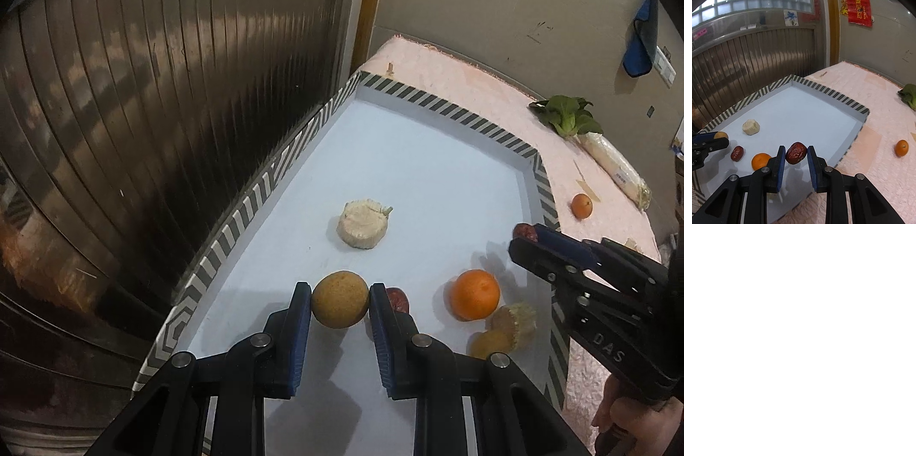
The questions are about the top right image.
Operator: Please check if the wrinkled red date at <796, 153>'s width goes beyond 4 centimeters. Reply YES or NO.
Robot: NO.
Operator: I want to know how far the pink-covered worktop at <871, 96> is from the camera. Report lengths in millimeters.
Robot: 256 millimeters.
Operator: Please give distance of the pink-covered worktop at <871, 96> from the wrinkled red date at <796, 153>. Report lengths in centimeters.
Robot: 29.5 centimeters.
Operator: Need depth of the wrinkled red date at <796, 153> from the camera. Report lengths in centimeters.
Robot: 11.5 centimeters.
